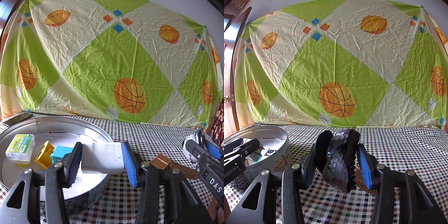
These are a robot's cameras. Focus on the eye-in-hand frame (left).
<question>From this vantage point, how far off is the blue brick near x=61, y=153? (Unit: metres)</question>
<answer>Approximately 0.151 m</answer>
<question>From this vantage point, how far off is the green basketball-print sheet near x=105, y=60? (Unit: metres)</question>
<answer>Approximately 0.399 m</answer>
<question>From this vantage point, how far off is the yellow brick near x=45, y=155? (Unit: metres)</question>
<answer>Approximately 0.152 m</answer>
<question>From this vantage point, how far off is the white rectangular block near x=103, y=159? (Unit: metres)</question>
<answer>Approximately 0.103 m</answer>
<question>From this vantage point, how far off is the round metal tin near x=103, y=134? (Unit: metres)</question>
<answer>Approximately 0.250 m</answer>
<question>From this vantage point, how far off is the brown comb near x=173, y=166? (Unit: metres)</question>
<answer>Approximately 0.207 m</answer>
